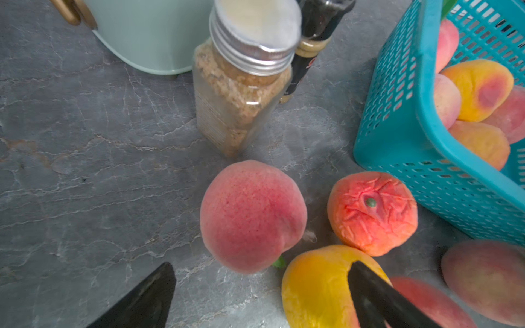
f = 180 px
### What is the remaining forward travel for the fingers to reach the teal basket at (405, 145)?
The gripper's remaining advance to be level with the teal basket at (405, 145) is 77 millimetres.

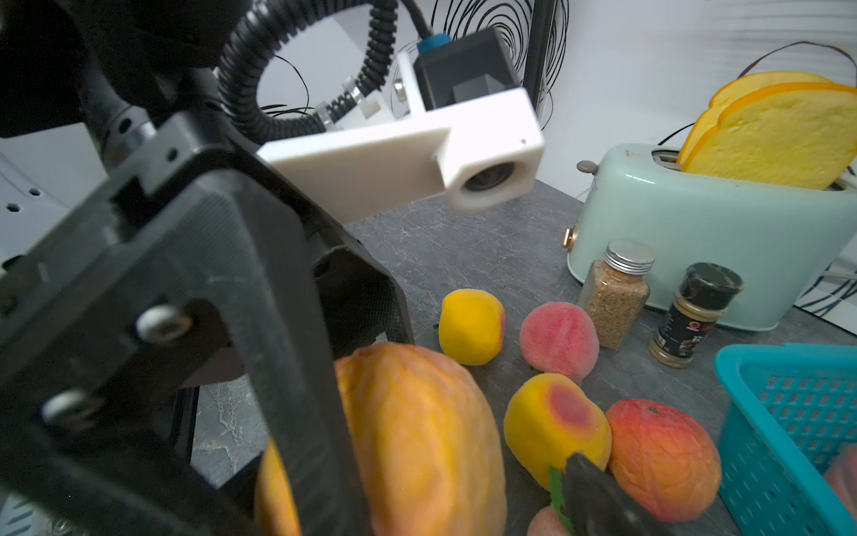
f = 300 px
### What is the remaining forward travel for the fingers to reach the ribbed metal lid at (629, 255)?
The gripper's remaining advance to be level with the ribbed metal lid at (629, 255) is 206 millimetres.

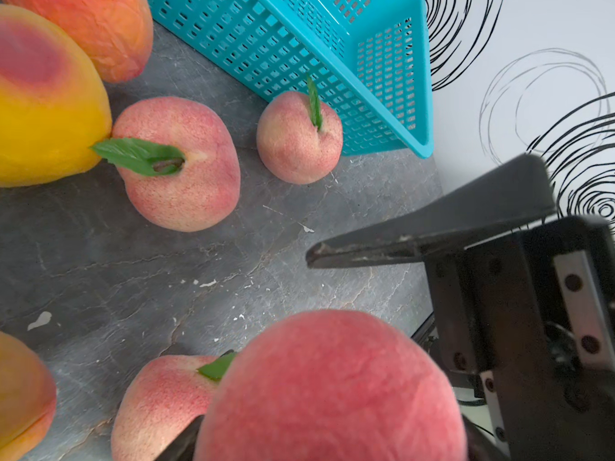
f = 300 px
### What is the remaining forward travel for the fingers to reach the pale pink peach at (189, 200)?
The gripper's remaining advance to be level with the pale pink peach at (189, 200) is 113 millimetres.

